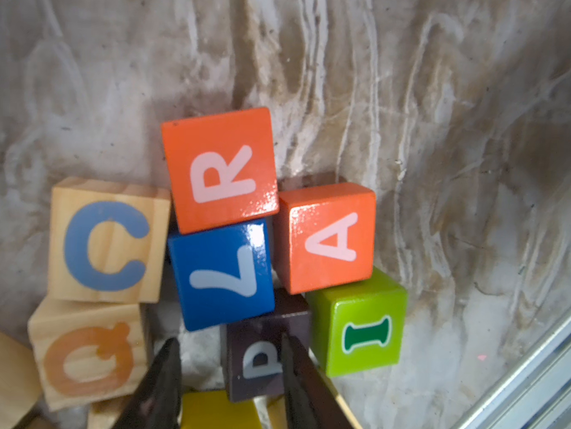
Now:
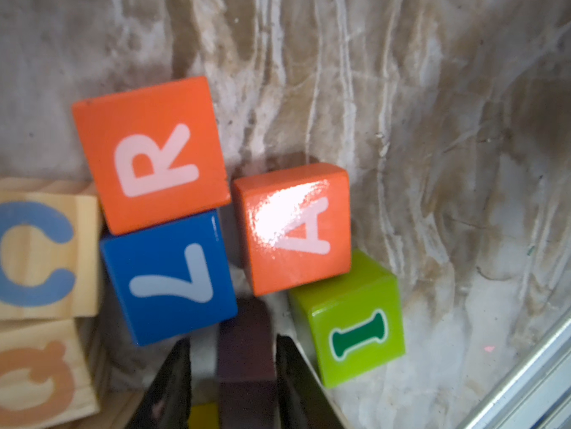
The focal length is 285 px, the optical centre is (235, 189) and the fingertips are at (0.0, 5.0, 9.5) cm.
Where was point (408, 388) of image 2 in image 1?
[409, 389]
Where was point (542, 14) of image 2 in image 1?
[538, 68]
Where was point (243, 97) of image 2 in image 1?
[288, 122]
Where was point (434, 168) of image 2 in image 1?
[443, 192]
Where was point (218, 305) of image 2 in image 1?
[259, 300]
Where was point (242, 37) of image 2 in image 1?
[291, 73]
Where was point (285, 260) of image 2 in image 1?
[318, 264]
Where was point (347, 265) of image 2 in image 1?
[369, 272]
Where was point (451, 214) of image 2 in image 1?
[455, 234]
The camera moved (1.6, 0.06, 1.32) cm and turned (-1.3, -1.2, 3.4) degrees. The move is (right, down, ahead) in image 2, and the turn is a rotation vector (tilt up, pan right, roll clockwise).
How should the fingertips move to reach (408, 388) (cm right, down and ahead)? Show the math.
In image 1: (409, 389)
Lens distortion: small, but non-square pixels can throw off triangulation
Depth ~ 12.3 cm
Right of the camera ~ 7.5 cm
Down from the camera ~ 8.0 cm
From the fingertips = (right, down, depth) - fingertips = (7.5, 8.0, 12.3) - (0.0, 5.0, 9.5) = (7.5, 3.0, 2.8) cm
Is that point where the fingertips would close? no
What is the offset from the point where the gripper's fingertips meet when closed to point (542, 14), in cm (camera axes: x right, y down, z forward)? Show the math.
In image 1: (538, 68)
Lens distortion: small, but non-square pixels can throw off triangulation
Depth ~ 9.4 cm
Right of the camera ~ 10.2 cm
Down from the camera ~ -5.4 cm
From the fingertips = (right, down, depth) - fingertips = (10.2, -5.4, 9.4) - (0.0, 5.0, 9.5) = (10.2, -10.4, -0.1) cm
Is that point where the fingertips would close? no
